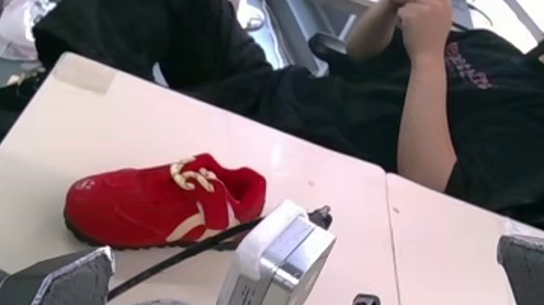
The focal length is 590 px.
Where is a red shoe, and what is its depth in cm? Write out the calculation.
Position in the image: (177, 204)
Opposite edges: (67, 224), (265, 186)
Span in pixels = √((265 - 67)² + (224 - 186)²) = 202 px
Physical span ≈ 16.6 cm
Distance from the camera = focal length × physical span / span in pixels = 590 × 16.6 / 202 = 48.5 cm
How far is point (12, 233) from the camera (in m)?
0.458
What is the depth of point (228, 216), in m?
0.493
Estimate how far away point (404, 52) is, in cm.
101.0
